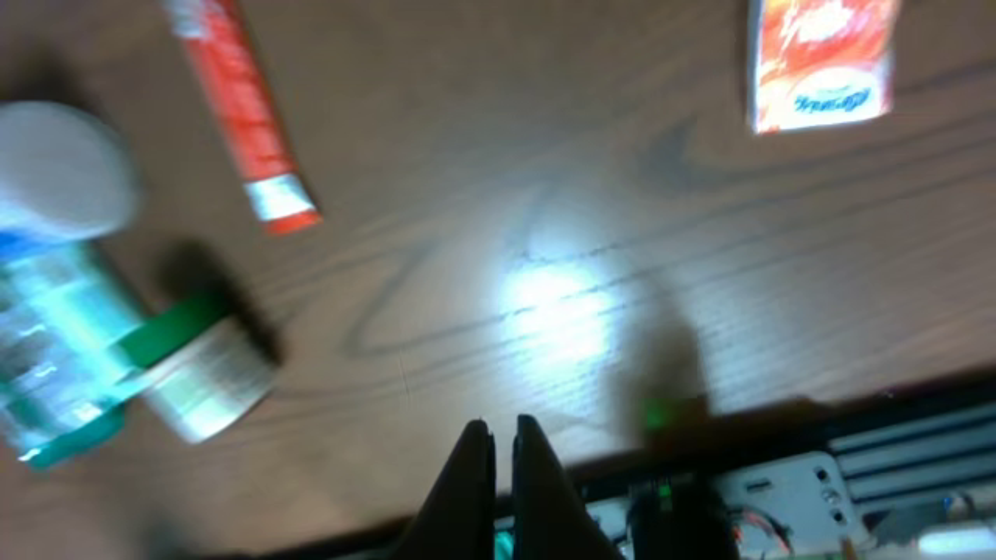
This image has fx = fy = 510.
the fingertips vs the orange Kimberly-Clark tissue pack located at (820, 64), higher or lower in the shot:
lower
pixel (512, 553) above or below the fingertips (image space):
below
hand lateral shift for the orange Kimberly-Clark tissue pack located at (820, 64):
14 centimeters to the right
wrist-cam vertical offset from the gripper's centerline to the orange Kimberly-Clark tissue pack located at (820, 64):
7 centimeters up
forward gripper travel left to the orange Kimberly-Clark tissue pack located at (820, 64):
16 centimeters
